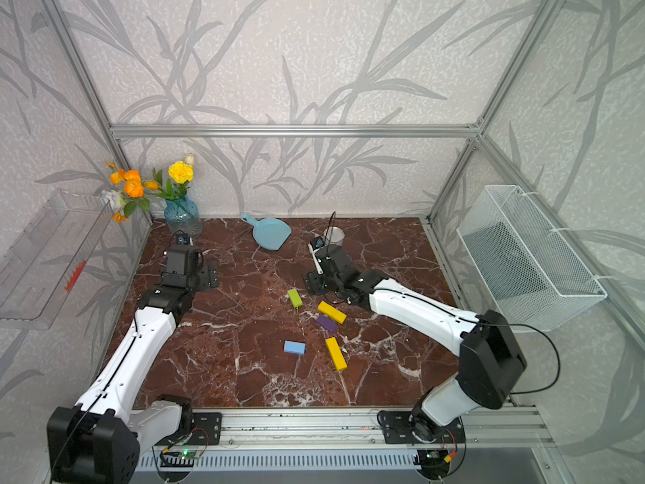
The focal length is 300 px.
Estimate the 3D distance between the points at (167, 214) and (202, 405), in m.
0.646
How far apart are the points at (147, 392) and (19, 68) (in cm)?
83.7
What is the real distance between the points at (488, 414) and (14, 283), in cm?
119.4
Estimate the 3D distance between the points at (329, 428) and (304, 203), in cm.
79.1
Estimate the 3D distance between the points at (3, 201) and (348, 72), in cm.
90.6
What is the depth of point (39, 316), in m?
0.551
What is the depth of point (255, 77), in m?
0.862
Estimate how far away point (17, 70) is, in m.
0.648
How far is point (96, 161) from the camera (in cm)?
92.5
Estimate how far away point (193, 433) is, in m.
0.739
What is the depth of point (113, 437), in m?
0.379
